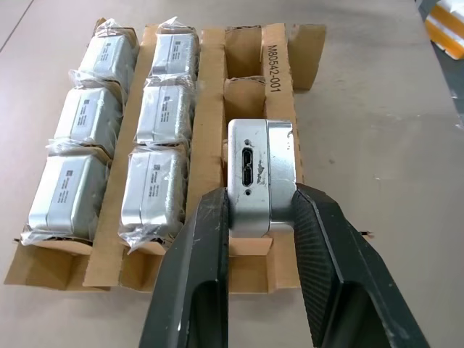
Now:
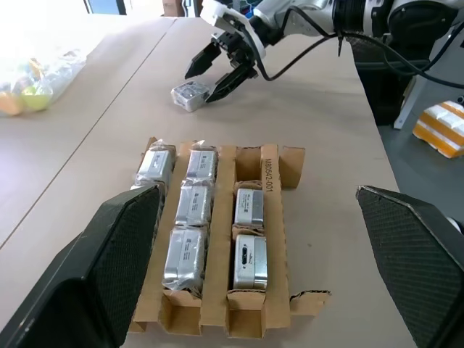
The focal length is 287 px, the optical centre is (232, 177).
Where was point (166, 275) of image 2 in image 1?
[124, 221]
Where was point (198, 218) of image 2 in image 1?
[170, 133]
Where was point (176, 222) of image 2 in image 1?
[138, 140]
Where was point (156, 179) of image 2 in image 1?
[106, 78]
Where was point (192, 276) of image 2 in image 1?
[164, 221]
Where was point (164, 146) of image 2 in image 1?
[118, 30]
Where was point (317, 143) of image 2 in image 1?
[336, 28]
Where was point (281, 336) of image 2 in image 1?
[295, 290]
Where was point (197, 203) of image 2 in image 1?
[168, 111]
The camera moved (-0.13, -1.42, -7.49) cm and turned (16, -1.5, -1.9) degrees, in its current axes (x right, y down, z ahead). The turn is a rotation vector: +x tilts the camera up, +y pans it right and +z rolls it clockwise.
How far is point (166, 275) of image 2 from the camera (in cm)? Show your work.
In image 1: (124, 221)
Lens distortion: small
Corrected for the turn = (124, 221) rotated by (-16, 1.5, 1.9) degrees = (121, 304)
Parallax in x = 121 - 166 = -45 px
Pixels from centre = 121 - 232 = -111 px
Depth = (focal length * move right - pixels from centre * move ahead) / parallax = (287 * (-0.13) - (-111) * (-7.49)) / (-45) = (-37.31 - 831.39) / (-45) = -868.7 / (-45) = 19.3 cm
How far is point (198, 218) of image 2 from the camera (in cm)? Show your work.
In image 1: (170, 133)
Lens distortion: small
Corrected for the turn = (170, 133) rotated by (-16, 1.5, 1.9) degrees = (178, 212)
Parallax in x = 178 - 198 = -20 px
Pixels from centre = 178 - 232 = -54 px
Depth = (focal length * move right - pixels from centre * move ahead) / parallax = (287 * (-0.13) - (-54) * (-7.49)) / (-20) = (-37.31 - 404.46) / (-20) = -441.77 / (-20) = 22.1 cm
